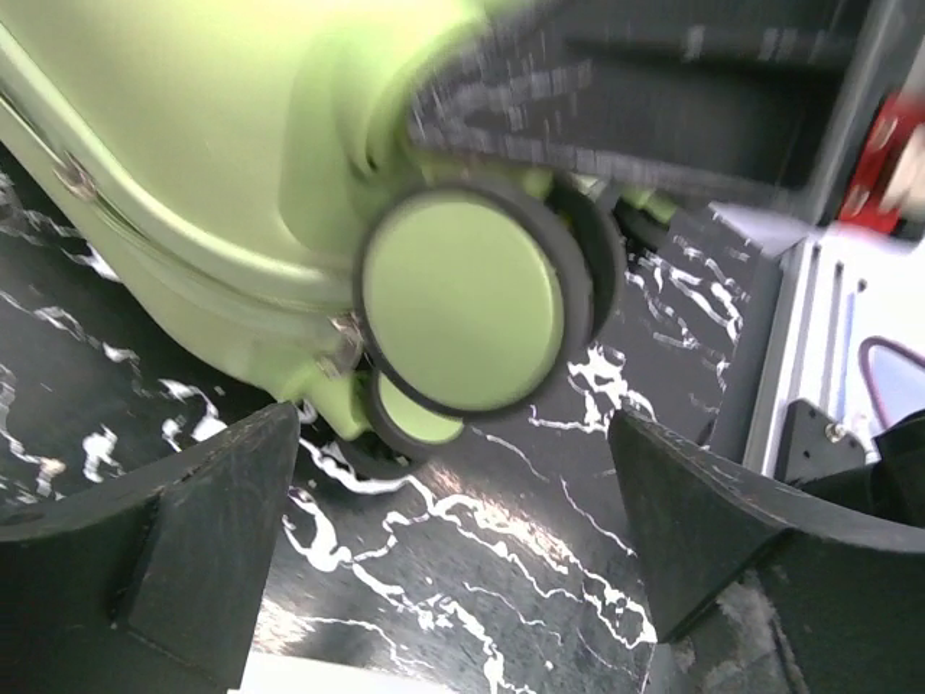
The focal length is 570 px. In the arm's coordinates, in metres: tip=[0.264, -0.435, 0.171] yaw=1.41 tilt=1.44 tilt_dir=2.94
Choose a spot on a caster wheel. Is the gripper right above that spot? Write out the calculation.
Caster wheel: at (596, 232)
Going straight down, the gripper lands at: (457, 425)
Gap right in the picture: about 0.019 m
Gap up in the picture: about 0.035 m
Picture right, in the arm's axes = (cos(yaw), sin(yaw)) = (cos(1.41), sin(1.41)) = (0.160, 0.987)
Picture up, in the arm's axes = (-sin(yaw), cos(yaw)) = (-0.987, 0.160)
Move = gap right * picture right + gap up * picture up = 0.019 * (0.160, 0.987) + 0.035 * (-0.987, 0.160) = (-0.032, 0.024) m
Goal = tip + move = (0.264, -0.435) + (-0.032, 0.024) = (0.232, -0.411) m
Length of the move = sqrt((-0.032)^2 + 0.024^2) = 0.040 m
Lined up (within 0.02 m)? 0.040 >= 0.02, so no
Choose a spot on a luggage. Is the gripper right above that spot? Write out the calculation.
Luggage: at (370, 278)
Going straight down, the gripper lands at: (457, 425)
Gap right in the picture: about -0.031 m
Gap up in the picture: about 0.019 m
Picture right, in the arm's axes = (cos(yaw), sin(yaw)) = (cos(1.41), sin(1.41)) = (0.160, 0.987)
Picture up, in the arm's axes = (-sin(yaw), cos(yaw)) = (-0.987, 0.160)
Move = gap right * picture right + gap up * picture up = -0.031 * (0.160, 0.987) + 0.019 * (-0.987, 0.160) = (-0.024, -0.028) m
Goal = tip + move = (0.264, -0.435) + (-0.024, -0.028) = (0.240, -0.463) m
Length of the move = sqrt((-0.024)^2 + (-0.028)^2) = 0.037 m
Lined up (within 0.02 m)? 0.037 >= 0.02, so no
